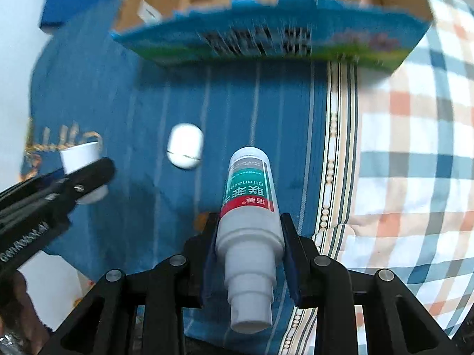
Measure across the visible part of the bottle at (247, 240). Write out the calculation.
Real size ≈ 3.1 cm
Edge pixels: (216, 235), (284, 246)
Apparent size = √((284 − 216)² + (246 − 235)²) = 69 px
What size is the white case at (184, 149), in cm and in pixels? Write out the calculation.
Real size ≈ 6.0 cm
Edge pixels: (182, 169), (188, 123)
Apparent size = √((188 − 182)² + (169 − 123)²) = 46 px
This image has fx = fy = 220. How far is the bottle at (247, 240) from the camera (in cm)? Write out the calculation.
Distance from the camera = focal length × real size ÷ apparent size = 220 × 3.1 ÷ 69 = 9.9 cm
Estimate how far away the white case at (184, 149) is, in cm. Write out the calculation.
Distance from the camera = focal length × real size ÷ apparent size = 220 × 6.0 ÷ 46 = 28.7 cm
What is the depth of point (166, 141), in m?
0.290
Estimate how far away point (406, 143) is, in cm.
20.8
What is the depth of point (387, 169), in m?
0.216
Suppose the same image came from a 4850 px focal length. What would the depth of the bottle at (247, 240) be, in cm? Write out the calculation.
Distance from the camera = focal length × real size ÷ apparent size = 4850 × 3.1 ÷ 69 = 217.9 cm
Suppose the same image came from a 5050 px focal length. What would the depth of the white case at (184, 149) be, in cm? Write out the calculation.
Distance from the camera = focal length × real size ÷ apparent size = 5050 × 6.0 ÷ 46 = 658.7 cm
